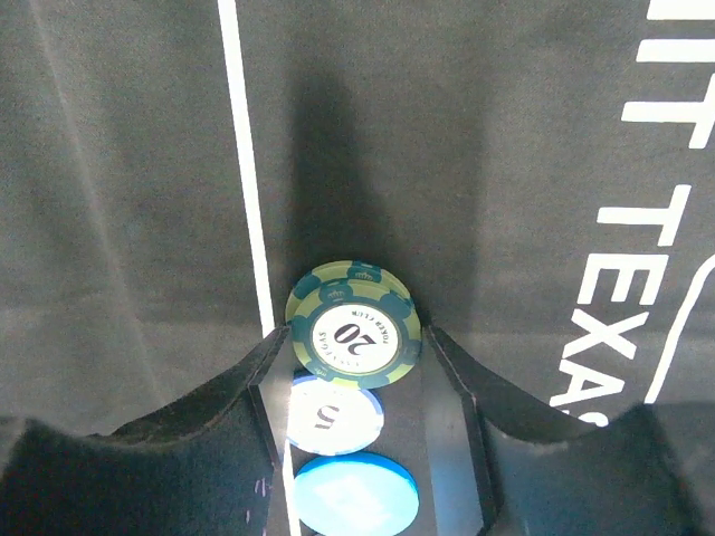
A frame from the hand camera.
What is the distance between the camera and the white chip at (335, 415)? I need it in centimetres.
Its depth is about 16.9 cm.
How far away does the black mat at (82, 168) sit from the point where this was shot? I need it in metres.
It's about 0.133 m away.
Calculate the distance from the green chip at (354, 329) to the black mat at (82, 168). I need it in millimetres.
Best guess: 87 mm.
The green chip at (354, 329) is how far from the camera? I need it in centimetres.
It's roughly 13.8 cm from the lens.
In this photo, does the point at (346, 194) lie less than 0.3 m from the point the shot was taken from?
Yes
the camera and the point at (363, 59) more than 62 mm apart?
Yes
